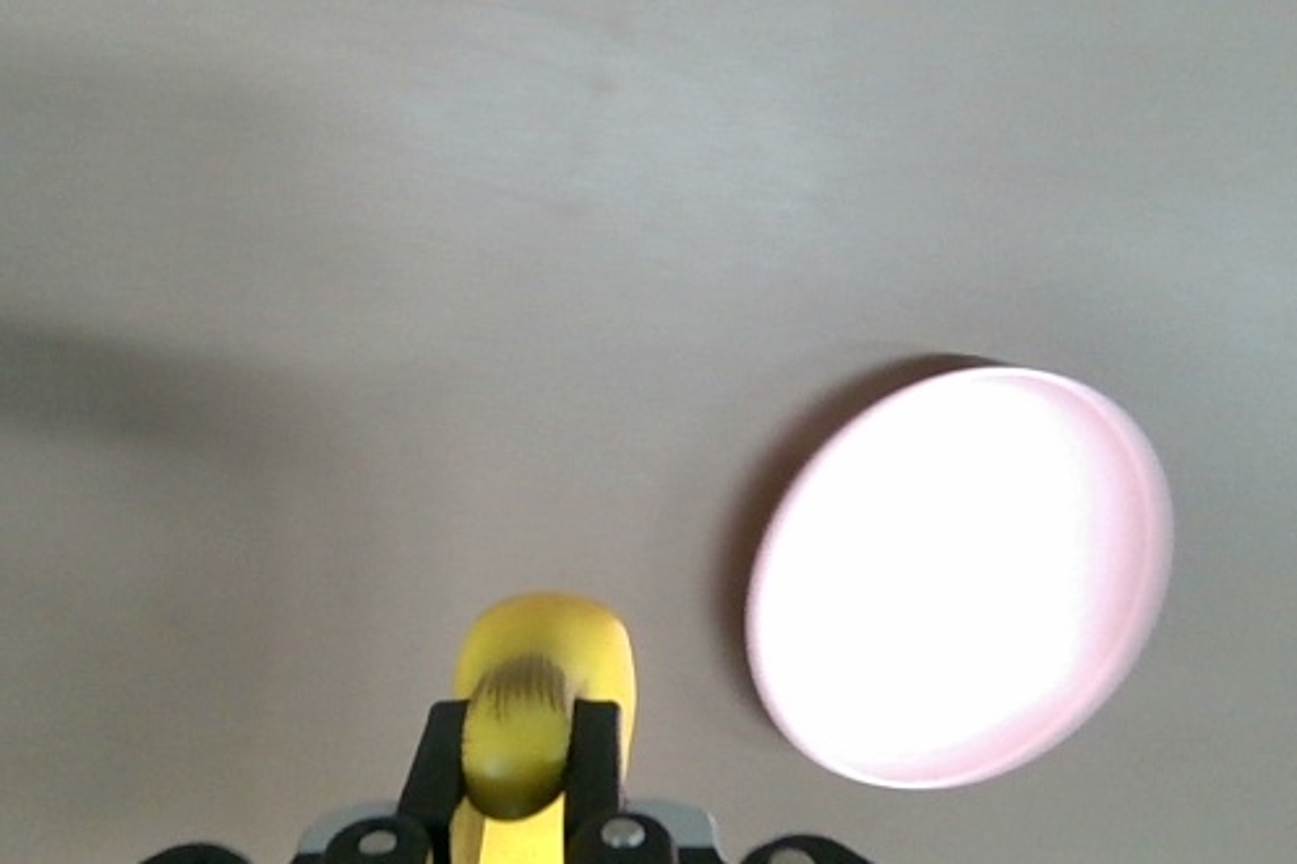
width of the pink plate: 20.1 cm
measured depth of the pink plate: 44.2 cm
